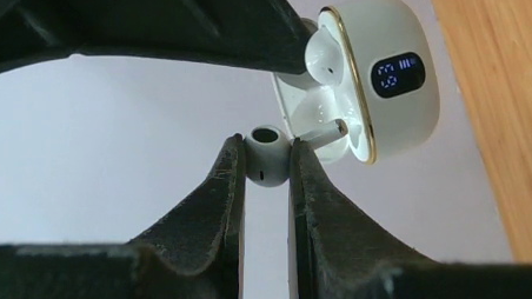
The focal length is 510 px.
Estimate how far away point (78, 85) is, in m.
0.628
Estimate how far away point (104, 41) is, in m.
0.161
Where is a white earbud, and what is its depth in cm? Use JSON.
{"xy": [324, 52], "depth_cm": 16.3}
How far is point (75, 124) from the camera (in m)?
0.620
